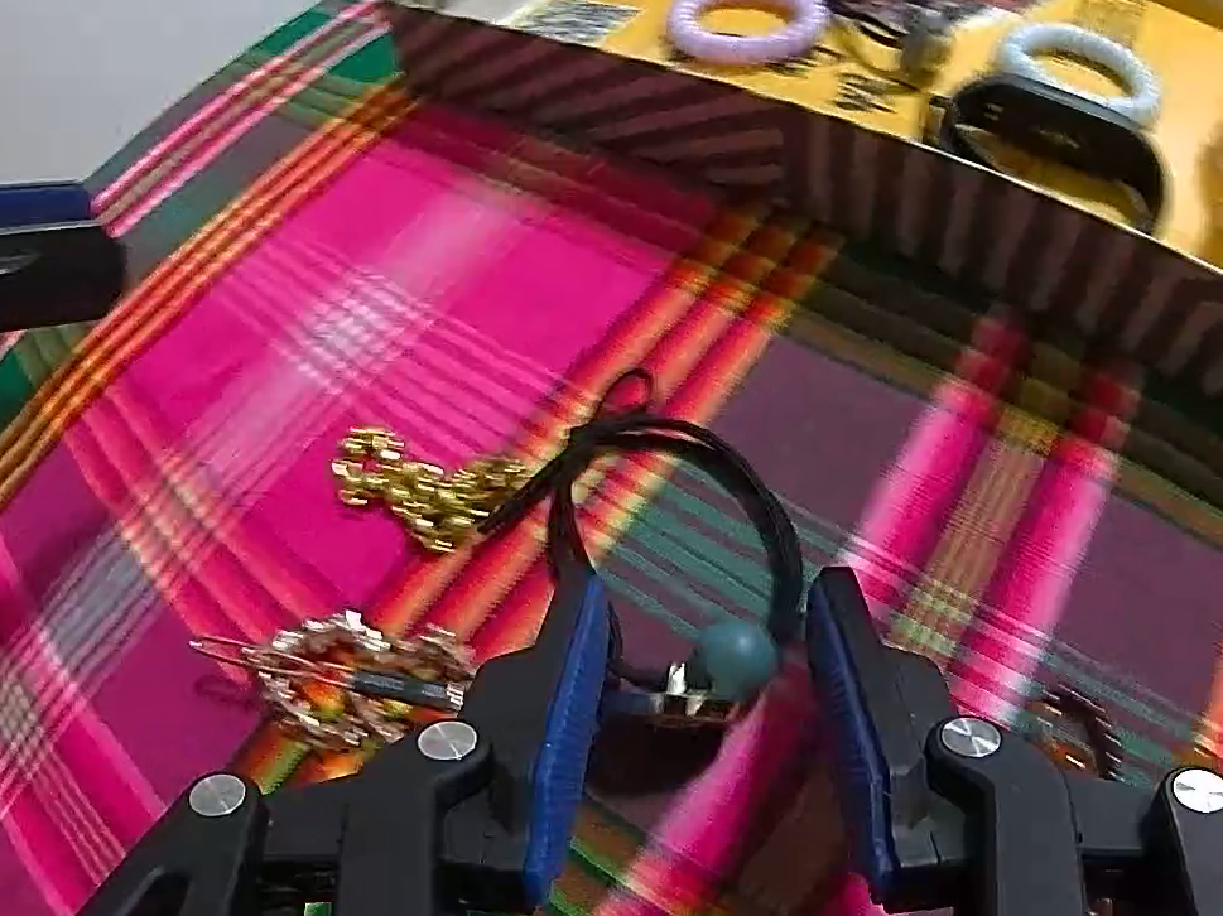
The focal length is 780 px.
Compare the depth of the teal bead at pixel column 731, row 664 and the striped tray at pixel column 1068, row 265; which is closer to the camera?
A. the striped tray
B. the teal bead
B
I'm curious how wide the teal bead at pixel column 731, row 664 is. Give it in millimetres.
13 millimetres
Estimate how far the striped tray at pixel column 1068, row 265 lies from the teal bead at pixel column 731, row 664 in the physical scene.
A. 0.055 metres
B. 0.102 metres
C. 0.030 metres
B
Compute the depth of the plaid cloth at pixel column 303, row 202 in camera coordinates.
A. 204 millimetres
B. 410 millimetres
A
